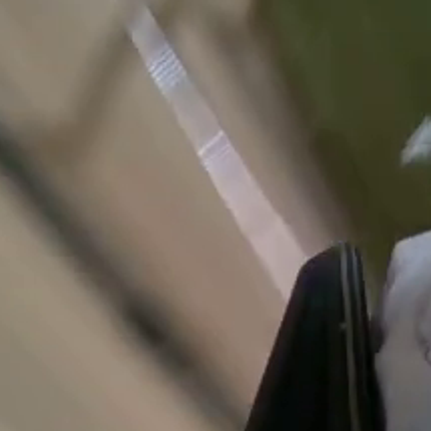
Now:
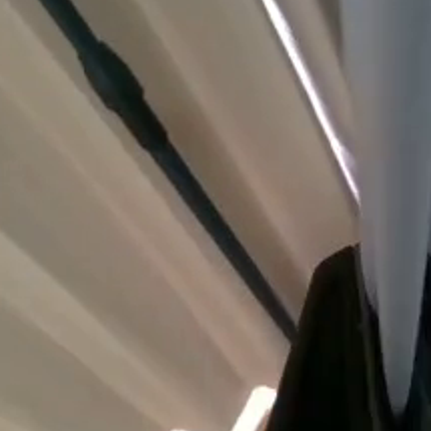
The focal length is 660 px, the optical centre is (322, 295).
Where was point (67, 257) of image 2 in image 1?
out of view
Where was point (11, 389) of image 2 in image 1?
out of view
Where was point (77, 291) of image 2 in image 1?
out of view
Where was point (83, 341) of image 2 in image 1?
out of view
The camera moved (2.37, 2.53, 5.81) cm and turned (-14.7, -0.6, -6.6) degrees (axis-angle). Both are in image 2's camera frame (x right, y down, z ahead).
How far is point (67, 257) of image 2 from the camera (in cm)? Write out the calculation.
Same point in image 1: out of view, so can't triangulate
Estimated depth ≈ 81.6 cm
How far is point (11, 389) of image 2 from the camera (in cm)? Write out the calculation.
Same point in image 1: out of view, so can't triangulate
Estimated depth ≈ 97.4 cm
